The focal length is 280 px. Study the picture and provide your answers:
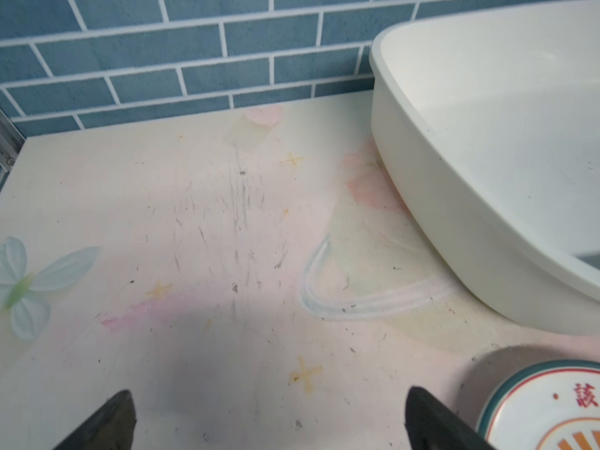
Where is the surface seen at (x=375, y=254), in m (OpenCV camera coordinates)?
(0.066, 0.025, 0.257)

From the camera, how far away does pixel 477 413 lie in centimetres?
19.0

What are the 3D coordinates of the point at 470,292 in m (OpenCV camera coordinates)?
(0.136, 0.051, 0.238)

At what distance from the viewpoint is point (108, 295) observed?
8.65 inches

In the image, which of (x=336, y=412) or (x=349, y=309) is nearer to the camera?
(x=336, y=412)

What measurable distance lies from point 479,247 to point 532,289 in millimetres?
33

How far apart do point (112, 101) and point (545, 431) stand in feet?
1.723

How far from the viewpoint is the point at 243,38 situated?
35.1cm

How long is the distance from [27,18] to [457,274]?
0.490 metres

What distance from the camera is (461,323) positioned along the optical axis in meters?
0.224

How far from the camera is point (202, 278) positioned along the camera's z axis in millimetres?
234

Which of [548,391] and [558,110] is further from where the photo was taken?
[558,110]

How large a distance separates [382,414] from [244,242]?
16.4cm

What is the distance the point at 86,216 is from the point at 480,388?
14.64 inches

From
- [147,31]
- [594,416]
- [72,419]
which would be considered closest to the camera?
[72,419]

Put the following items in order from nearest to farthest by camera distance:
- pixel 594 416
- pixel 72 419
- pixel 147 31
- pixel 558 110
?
1. pixel 72 419
2. pixel 594 416
3. pixel 147 31
4. pixel 558 110

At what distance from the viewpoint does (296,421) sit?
17.8 centimetres

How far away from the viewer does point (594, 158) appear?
1.063 ft

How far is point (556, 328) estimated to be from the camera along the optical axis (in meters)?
0.188

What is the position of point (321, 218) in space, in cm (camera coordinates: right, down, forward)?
(2.0, -0.5, 27.8)

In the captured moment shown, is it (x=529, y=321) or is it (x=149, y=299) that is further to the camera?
(x=149, y=299)

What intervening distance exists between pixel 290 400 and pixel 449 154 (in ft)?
0.609

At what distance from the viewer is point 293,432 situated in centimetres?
17.5
